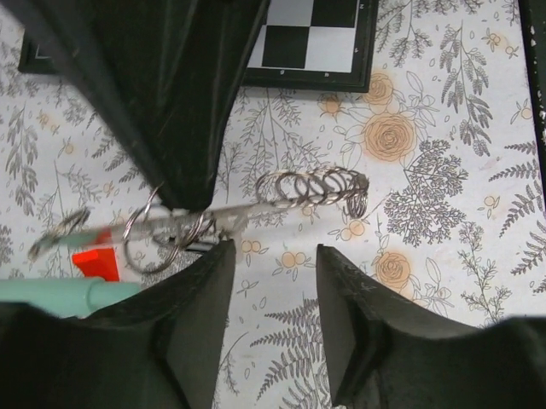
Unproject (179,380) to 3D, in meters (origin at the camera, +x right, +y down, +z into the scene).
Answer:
(-0.021, 0.040, 0.082)

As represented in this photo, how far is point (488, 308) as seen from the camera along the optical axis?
27.1 centimetres

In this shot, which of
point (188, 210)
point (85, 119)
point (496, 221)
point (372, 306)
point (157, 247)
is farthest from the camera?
point (85, 119)

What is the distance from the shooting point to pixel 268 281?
303 millimetres

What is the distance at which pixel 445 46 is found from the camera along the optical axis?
292mm

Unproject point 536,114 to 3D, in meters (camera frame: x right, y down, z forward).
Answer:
(0.201, -0.069, 0.276)

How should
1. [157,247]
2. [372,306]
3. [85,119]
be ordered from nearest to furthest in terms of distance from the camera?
[372,306], [157,247], [85,119]

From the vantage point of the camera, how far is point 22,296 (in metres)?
0.30

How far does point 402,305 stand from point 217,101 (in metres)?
0.08

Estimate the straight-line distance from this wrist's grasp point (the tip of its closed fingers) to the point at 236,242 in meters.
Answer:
0.16

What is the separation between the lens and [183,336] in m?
0.09

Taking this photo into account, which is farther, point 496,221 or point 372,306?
point 496,221

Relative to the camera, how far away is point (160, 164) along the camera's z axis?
0.359 ft

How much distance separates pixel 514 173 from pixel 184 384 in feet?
0.94

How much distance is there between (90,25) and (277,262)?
9.48 inches

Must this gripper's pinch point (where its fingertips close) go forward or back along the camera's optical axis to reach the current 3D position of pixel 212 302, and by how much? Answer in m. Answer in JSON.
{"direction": "back", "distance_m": 0.024}

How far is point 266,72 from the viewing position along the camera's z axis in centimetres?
29.7

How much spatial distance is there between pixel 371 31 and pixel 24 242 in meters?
0.36

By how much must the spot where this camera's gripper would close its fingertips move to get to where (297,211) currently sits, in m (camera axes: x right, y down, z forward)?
(0.021, -0.014, 0.154)

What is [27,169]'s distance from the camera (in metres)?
0.35

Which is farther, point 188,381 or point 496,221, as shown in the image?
point 496,221

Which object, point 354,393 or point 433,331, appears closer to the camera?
point 433,331

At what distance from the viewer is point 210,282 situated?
115 mm

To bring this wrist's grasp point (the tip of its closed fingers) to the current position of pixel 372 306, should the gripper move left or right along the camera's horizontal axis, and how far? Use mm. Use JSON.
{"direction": "right", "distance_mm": 23}

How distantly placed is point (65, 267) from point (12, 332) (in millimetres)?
347

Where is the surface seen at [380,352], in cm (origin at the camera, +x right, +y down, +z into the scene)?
(1.9, 2.7, 6.5)

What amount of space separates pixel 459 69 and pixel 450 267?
157 millimetres
